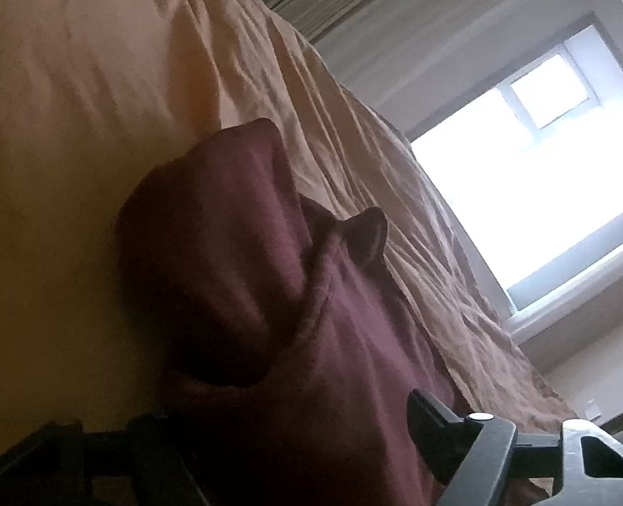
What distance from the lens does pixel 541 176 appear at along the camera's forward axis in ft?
10.388

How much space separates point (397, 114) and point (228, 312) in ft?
9.012

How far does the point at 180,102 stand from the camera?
0.232 meters

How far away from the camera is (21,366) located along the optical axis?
102mm

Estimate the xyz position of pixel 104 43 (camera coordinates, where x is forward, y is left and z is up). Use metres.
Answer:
(0.191, 0.105, 0.109)

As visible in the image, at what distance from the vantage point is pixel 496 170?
127.36 inches

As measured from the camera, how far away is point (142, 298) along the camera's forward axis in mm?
146

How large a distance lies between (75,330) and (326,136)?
0.450 meters

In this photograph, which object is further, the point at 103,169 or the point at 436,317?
the point at 436,317

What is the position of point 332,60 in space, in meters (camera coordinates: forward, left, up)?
(2.583, -0.126, 1.202)

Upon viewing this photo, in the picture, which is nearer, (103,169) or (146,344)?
(146,344)

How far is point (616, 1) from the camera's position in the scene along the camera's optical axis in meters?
2.078

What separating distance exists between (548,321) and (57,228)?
297.6cm

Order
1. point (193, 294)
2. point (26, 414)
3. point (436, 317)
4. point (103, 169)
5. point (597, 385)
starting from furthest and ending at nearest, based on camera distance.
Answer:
point (597, 385) > point (436, 317) > point (103, 169) > point (193, 294) > point (26, 414)

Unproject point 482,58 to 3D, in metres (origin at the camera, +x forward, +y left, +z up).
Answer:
(2.452, -1.056, 1.243)

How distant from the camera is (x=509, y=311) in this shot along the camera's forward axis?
2.796m

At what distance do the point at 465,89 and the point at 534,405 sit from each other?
7.433 feet

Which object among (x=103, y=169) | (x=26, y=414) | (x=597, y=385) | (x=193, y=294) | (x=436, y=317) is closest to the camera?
(x=26, y=414)

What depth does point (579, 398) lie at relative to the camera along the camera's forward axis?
2.234m

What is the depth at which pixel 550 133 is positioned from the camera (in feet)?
10.085

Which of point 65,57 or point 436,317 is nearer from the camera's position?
point 65,57

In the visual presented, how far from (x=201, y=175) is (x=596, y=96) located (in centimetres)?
379.8

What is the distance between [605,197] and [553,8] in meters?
1.619
